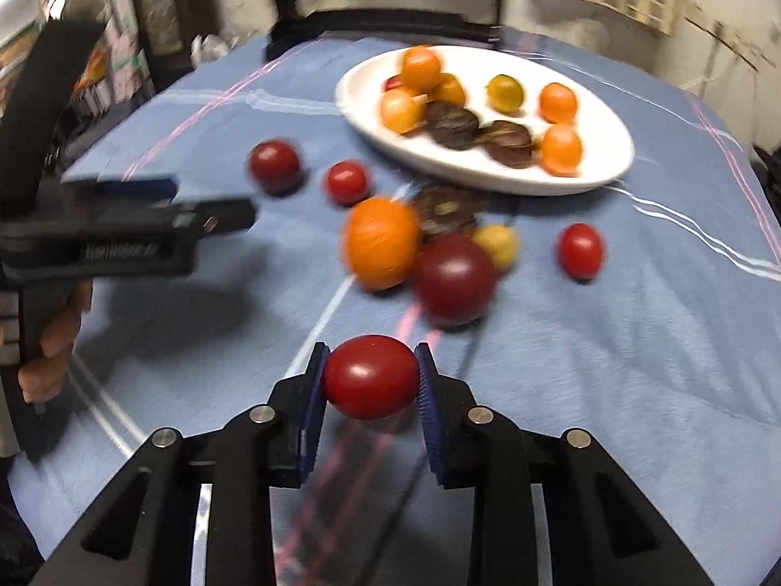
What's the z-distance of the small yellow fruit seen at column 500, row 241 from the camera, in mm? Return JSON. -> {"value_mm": 163}
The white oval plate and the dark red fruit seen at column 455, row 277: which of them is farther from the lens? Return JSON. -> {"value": "white oval plate"}
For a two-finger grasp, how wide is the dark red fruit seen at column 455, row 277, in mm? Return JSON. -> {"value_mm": 37}
